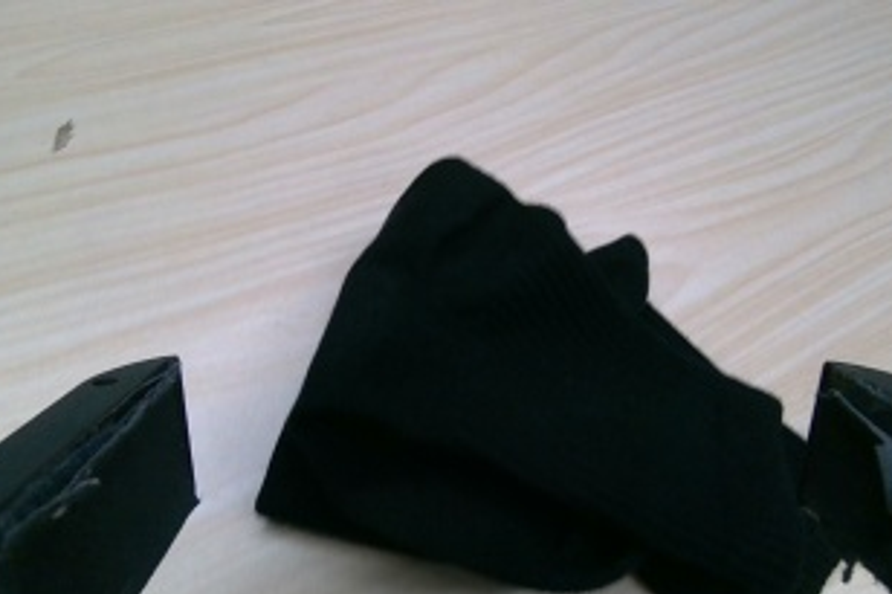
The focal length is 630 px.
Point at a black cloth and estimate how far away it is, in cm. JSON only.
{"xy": [525, 441], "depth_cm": 17.0}
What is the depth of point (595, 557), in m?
0.166
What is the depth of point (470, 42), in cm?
28.5
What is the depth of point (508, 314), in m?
0.187
